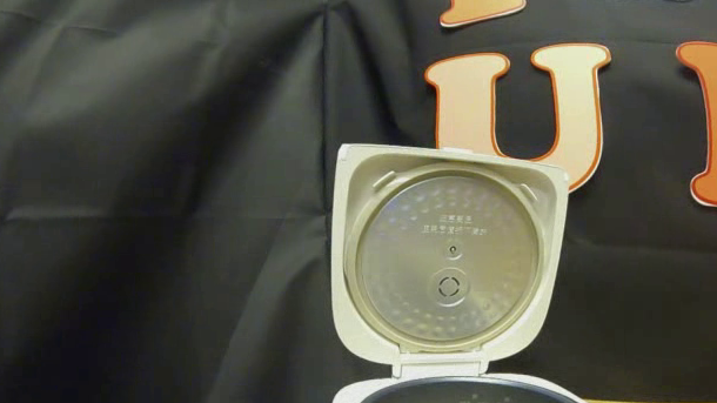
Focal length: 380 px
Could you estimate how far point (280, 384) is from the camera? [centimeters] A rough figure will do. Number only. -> 65
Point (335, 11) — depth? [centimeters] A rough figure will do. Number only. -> 97
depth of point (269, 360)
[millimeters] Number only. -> 647
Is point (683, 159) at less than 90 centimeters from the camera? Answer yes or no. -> Yes
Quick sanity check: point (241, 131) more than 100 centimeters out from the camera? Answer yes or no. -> No
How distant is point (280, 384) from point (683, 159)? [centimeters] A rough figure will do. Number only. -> 84
